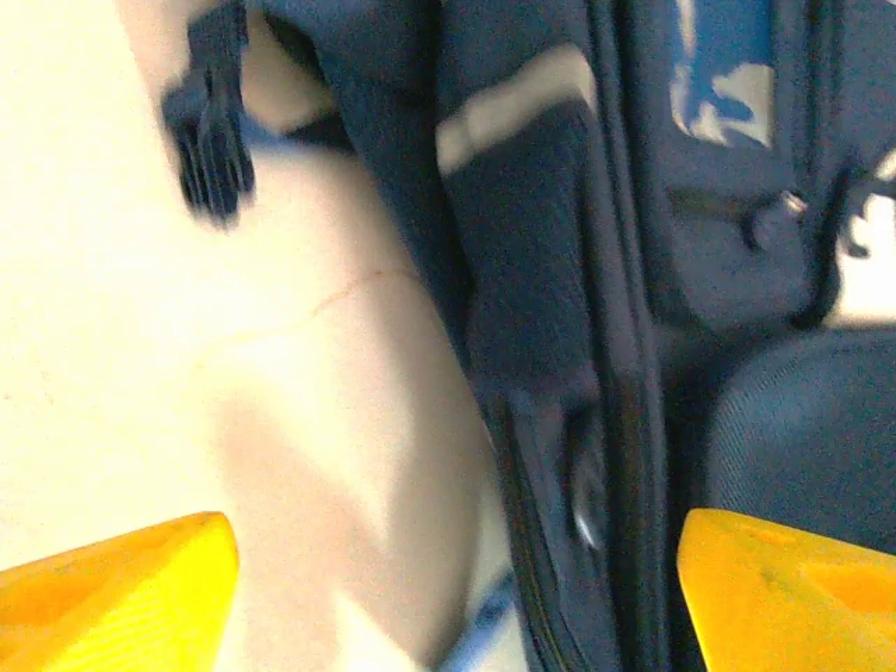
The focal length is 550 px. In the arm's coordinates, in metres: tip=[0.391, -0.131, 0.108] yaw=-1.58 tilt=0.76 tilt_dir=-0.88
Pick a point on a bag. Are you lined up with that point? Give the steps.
Bag: pixel (730, 164)
Going straight down, the gripper lands at: (283, 455)
Offset right in the picture ≈ 0.149 m
Offset up in the picture ≈ 0.098 m
Picture right, in the arm's axes = (cos(yaw), sin(yaw)) = (cos(-1.58), sin(-1.58)) = (-0.009, -1.000)
Picture up, in the arm's axes = (-sin(yaw), cos(yaw)) = (1.000, -0.009)
Move = offset right × picture right + offset up × picture up = 0.149 × (-0.009, -1.000) + 0.098 × (1.000, -0.009) = (0.097, -0.150) m
Target = tip + move = (0.391, -0.131) + (0.097, -0.150) = (0.488, -0.281) m
Distance to move = √(0.097² + (-0.150)²) = 0.179 m
Lined up (within 0.02 m)? 0.179 ≥ 0.02, so no
